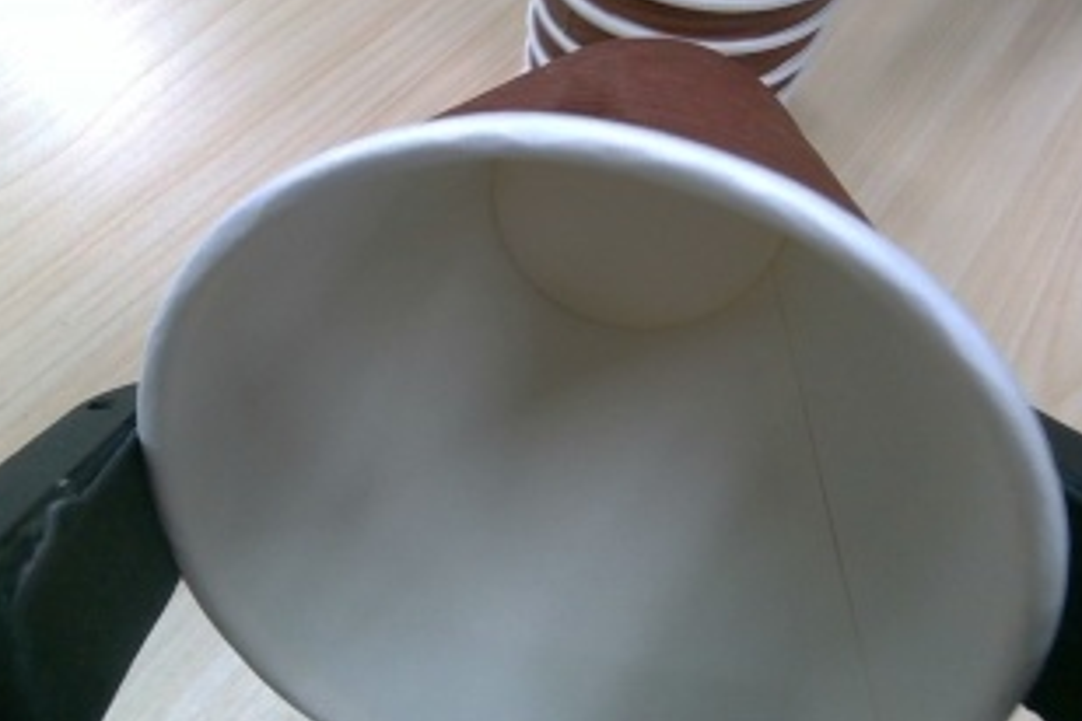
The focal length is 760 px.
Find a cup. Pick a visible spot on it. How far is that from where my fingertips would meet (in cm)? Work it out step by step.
Where the fingertips would meet: pixel (527, 407), depth: about 11.4 cm
Cup: pixel (607, 491), depth: about 9.8 cm
Forward = object depth - fingertip depth = 9.8 - 11.4 = -1.6 cm
Right of the fingertips: about 0.9 cm
Down from the fingertips: about 1.0 cm
Straight-line distance = sqrt(forward^2 + right^2 + down^2) = sqrt((-1.6)^2 + 0.9^2 + 1.0^2) = 2.1 cm
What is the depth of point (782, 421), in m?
0.09
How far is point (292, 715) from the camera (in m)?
0.18
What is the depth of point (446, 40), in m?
0.28
